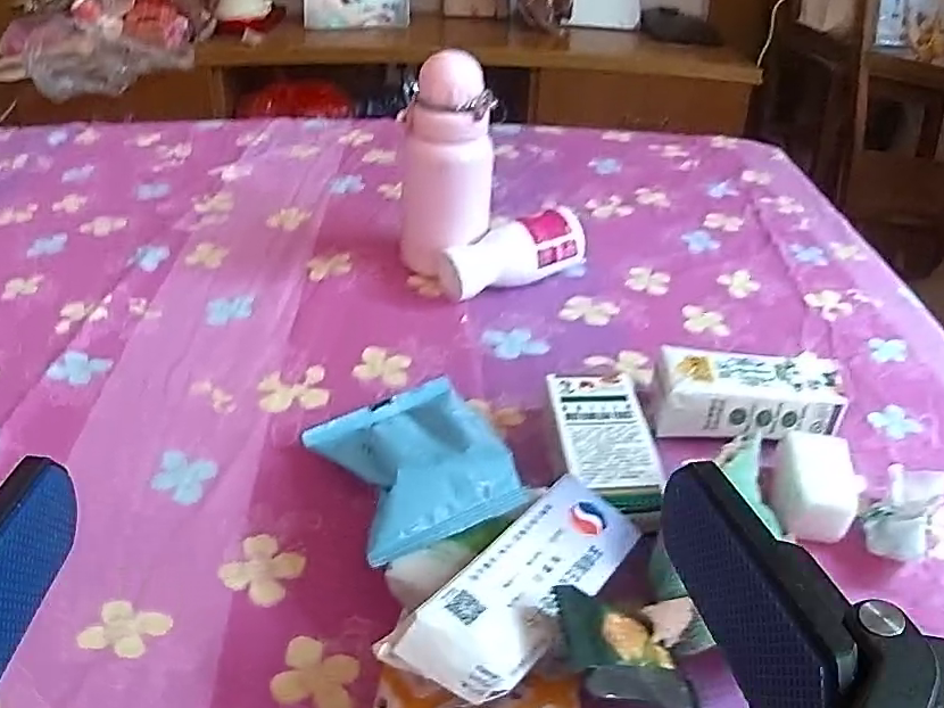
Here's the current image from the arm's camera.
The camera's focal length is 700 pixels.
### With two side-by-side cameras at this spot, which would have the smaller pixel offset between views: the white bottle located at <539, 245> or the blue packet located at <438, 466>?
the white bottle

### If the camera may only move in a straight line, which of the pink flask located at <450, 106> or the blue packet located at <438, 466> is the shorter trip to bump?
the blue packet

